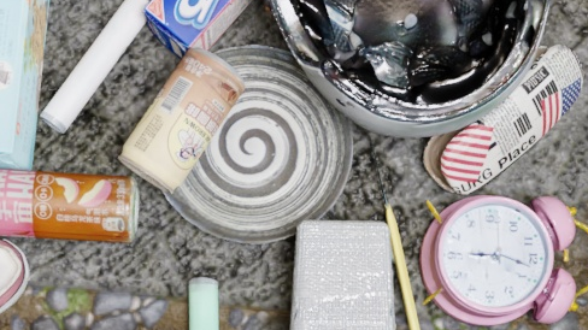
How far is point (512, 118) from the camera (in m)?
0.932
